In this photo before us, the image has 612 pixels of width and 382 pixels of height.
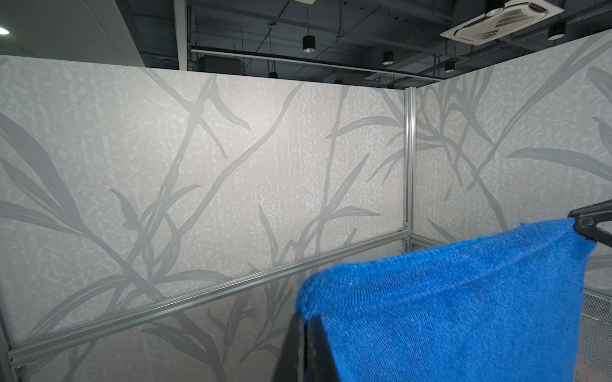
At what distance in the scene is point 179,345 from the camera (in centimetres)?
64.4

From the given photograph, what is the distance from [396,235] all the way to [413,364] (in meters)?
0.899

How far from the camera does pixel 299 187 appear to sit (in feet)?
2.541

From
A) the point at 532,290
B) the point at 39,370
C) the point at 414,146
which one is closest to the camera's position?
the point at 532,290

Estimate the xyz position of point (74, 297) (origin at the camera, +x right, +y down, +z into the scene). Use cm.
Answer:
(-52.7, 22.8, 52.7)

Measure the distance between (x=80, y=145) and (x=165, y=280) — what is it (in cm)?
35.1

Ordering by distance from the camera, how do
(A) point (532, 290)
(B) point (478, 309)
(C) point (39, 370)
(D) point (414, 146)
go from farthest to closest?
1. (D) point (414, 146)
2. (C) point (39, 370)
3. (A) point (532, 290)
4. (B) point (478, 309)

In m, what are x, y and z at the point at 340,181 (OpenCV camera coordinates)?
(0.125, -0.031, 0.846)

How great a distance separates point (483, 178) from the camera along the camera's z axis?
0.755 metres

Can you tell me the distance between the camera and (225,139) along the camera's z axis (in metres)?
0.647

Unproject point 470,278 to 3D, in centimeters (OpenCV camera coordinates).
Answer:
(12.9, 6.4, 18.0)

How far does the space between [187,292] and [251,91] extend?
555mm

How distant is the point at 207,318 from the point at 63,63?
25.90 inches

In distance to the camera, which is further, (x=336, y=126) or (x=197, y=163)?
(x=336, y=126)

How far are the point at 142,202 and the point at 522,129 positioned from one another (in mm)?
1039

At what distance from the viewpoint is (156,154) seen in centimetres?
57.5

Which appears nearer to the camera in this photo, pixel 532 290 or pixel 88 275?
pixel 532 290

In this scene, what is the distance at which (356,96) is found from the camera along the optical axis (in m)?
0.835

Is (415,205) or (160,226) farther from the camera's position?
(415,205)

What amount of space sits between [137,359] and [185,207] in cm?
38.8

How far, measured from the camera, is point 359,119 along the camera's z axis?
0.853 metres

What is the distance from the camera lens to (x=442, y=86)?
83.7 centimetres

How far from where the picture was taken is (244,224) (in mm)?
698
